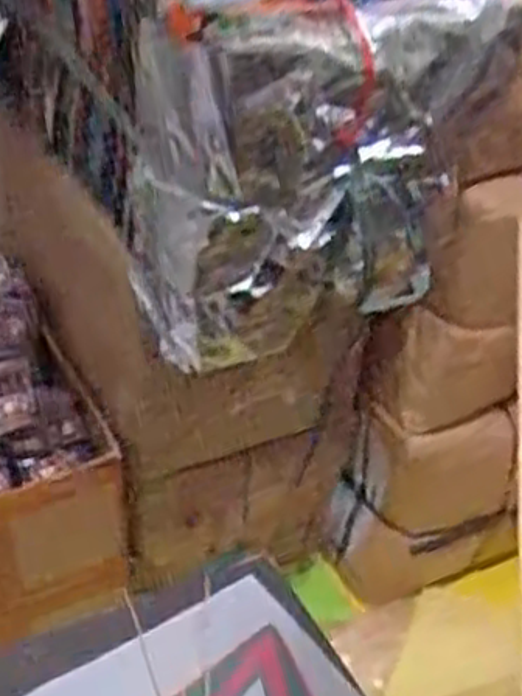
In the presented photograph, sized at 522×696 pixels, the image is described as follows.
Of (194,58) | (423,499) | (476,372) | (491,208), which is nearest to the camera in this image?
(194,58)

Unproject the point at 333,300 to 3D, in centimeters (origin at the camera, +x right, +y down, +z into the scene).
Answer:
(8.7, -5.7, 127.5)

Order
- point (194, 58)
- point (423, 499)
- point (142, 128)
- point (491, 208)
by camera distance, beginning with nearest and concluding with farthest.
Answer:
point (194, 58), point (142, 128), point (491, 208), point (423, 499)

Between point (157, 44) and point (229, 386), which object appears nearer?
point (157, 44)

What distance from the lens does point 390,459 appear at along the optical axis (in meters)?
1.60

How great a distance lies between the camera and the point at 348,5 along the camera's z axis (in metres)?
1.04

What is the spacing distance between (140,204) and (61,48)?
0.856 feet

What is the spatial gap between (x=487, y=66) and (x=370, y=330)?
417mm

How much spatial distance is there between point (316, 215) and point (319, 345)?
0.29 metres

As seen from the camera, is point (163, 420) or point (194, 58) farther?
point (163, 420)

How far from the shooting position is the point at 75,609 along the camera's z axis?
142.9 cm

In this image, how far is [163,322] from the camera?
117.4 centimetres

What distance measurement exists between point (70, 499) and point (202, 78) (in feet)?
1.95

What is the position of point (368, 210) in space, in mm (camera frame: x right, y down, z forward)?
(117, -150, 1159)

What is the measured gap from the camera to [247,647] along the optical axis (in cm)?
79.1

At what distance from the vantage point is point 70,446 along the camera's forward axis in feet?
4.65

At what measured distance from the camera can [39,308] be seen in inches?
57.74

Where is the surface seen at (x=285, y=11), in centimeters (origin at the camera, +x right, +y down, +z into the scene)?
(2.2, -32.3, 102.4)

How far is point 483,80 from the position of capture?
1091 millimetres

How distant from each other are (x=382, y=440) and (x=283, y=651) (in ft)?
2.64

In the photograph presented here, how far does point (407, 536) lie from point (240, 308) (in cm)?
70.6

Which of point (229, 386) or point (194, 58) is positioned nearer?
point (194, 58)

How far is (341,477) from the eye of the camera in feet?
5.37
